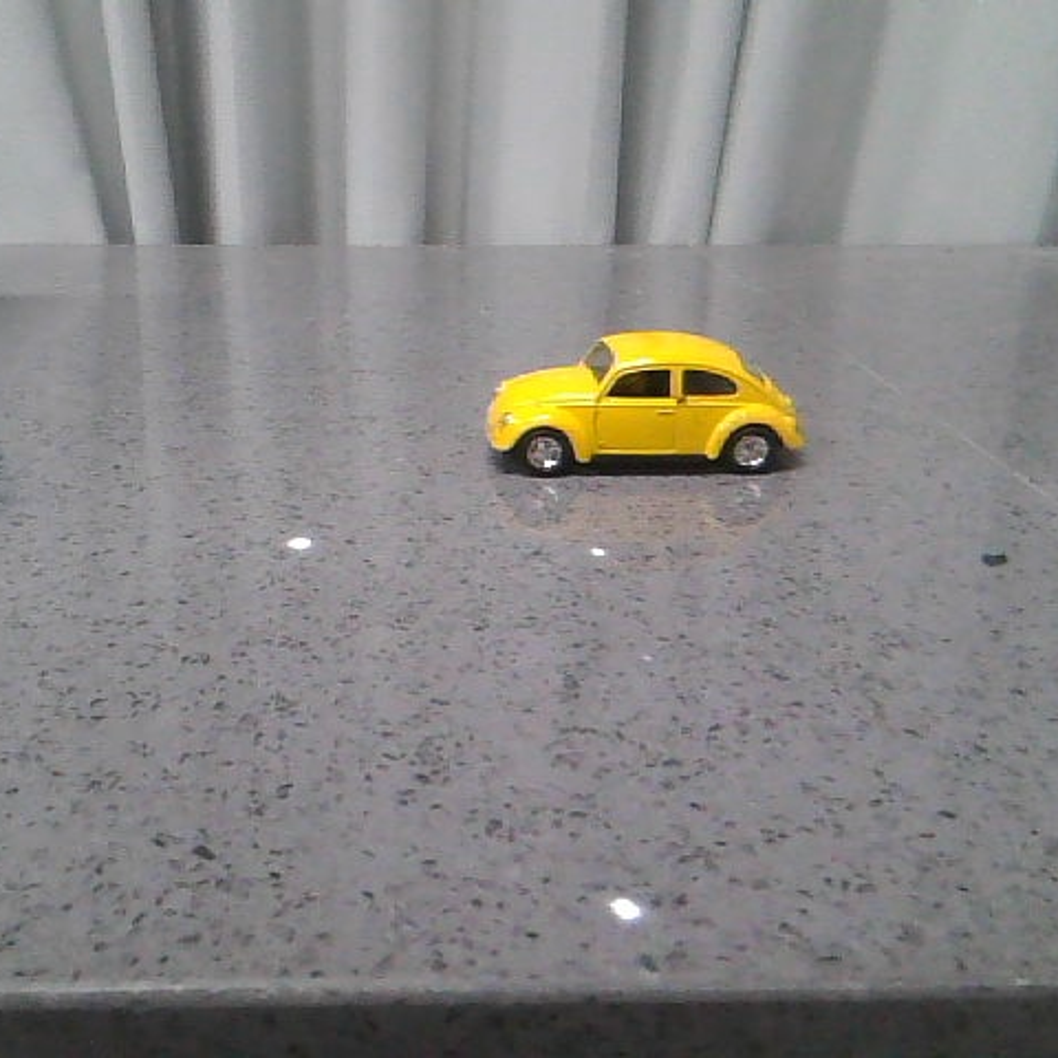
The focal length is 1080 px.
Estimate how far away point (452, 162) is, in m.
0.81
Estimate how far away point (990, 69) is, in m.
0.74
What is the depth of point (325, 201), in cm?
84.3
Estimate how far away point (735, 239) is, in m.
0.75
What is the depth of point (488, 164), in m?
0.77
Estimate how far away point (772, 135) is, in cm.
72.9
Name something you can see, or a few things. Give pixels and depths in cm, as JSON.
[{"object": "grey pleated curtain", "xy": [89, 124], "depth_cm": 78.9}]
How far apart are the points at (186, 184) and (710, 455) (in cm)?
61.0
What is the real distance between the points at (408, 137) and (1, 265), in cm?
29.7
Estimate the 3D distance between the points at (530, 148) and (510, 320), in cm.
11.8
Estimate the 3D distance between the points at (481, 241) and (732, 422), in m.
0.47
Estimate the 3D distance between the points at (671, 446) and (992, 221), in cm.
54.8
